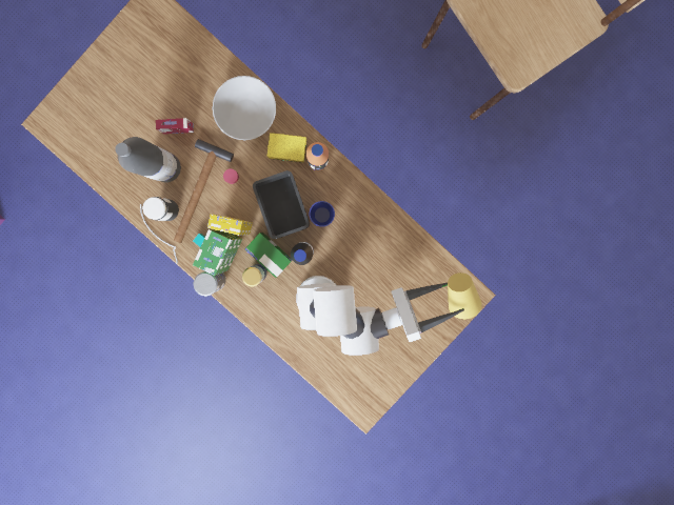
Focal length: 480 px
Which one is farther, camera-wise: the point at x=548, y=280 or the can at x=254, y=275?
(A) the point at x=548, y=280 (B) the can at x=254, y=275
A
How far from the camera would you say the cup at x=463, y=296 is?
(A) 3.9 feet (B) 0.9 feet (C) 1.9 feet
A
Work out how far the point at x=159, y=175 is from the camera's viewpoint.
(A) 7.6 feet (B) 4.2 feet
B
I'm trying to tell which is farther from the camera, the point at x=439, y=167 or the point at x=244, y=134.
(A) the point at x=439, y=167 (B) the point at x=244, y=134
A
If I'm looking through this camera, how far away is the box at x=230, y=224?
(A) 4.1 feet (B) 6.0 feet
A
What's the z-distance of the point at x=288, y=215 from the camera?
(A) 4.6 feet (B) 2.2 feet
A
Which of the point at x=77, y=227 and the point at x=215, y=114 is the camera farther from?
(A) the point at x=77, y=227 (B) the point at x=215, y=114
A
